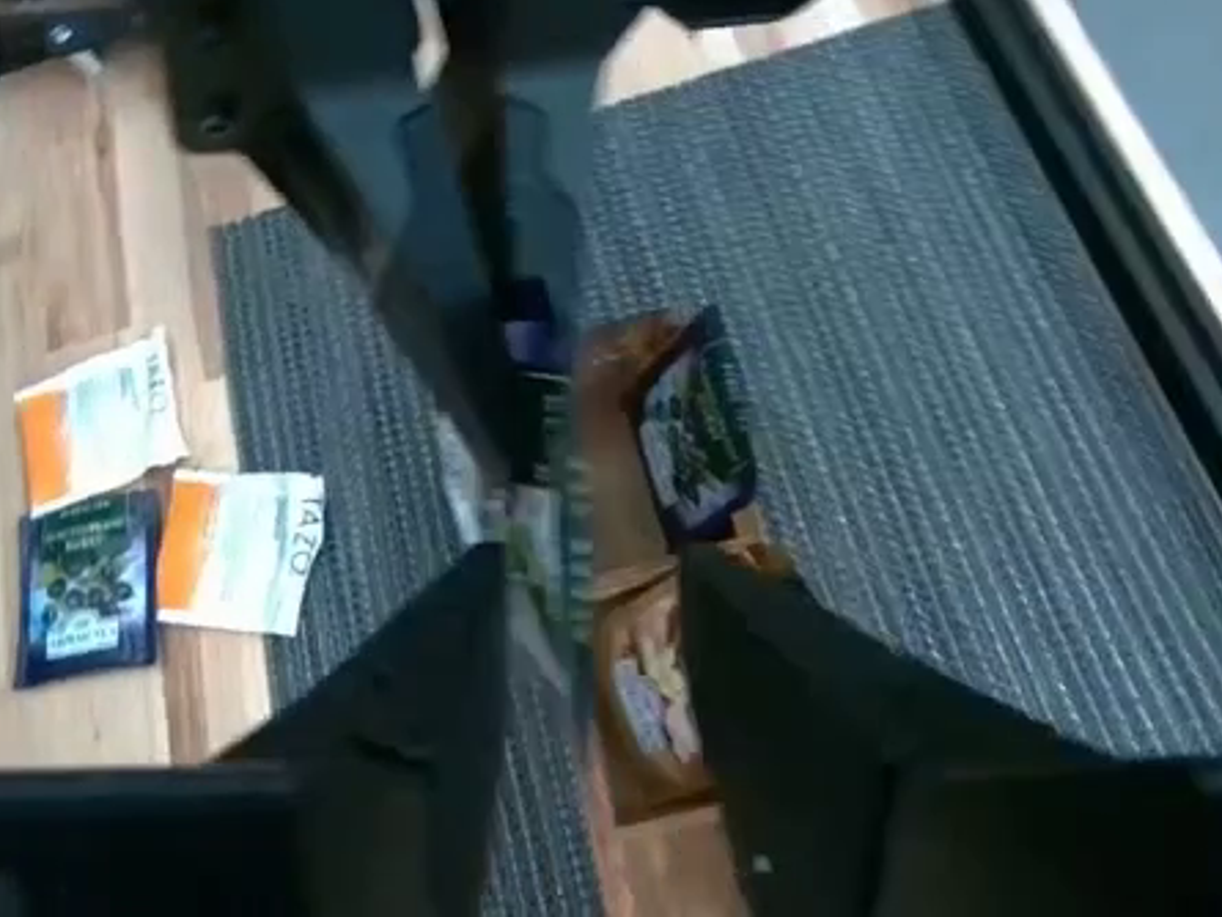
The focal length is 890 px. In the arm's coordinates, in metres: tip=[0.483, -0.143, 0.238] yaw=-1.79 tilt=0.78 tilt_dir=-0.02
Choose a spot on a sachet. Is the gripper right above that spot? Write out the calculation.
Sachet: pixel (528, 437)
Going straight down, the gripper lands at: (610, 589)
Gap right in the picture ≈ -0.010 m
Gap up in the picture ≈ 0.021 m
Picture right, in the arm's axes = (cos(yaw), sin(yaw)) = (cos(-1.79), sin(-1.79)) = (-0.217, -0.976)
Picture up, in the arm's axes = (-sin(yaw), cos(yaw)) = (0.976, -0.217)
Move = gap right × picture right + gap up × picture up = -0.010 × (-0.217, -0.976) + 0.021 × (0.976, -0.217) = (0.023, 0.005) m
New position = tip + move = (0.483, -0.143) + (0.023, 0.005) = (0.506, -0.138) m
Length of the move = √(0.023² + 0.005²) = 0.024 m
Lined up (within 0.02 m)? 0.024 ≥ 0.02, so no
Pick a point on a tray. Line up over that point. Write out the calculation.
Tray: pixel (665, 523)
Going straight down, the gripper lands at: (610, 589)
Gap right in the picture ≈ 0.002 m
Gap up in the picture ≈ 0.069 m
Picture right, in the arm's axes = (cos(yaw), sin(yaw)) = (cos(-1.79), sin(-1.79)) = (-0.217, -0.976)
Picture up, in the arm's axes = (-sin(yaw), cos(yaw)) = (0.976, -0.217)
Move = gap right × picture right + gap up × picture up = 0.002 × (-0.217, -0.976) + 0.069 × (0.976, -0.217) = (0.067, -0.017) m
New position = tip + move = (0.483, -0.143) + (0.067, -0.017) = (0.550, -0.160) m
Length of the move = √(0.067² + (-0.017)²) = 0.069 m
Lined up before the move (within 0.02 m)? 0.069 ≥ 0.02, so no
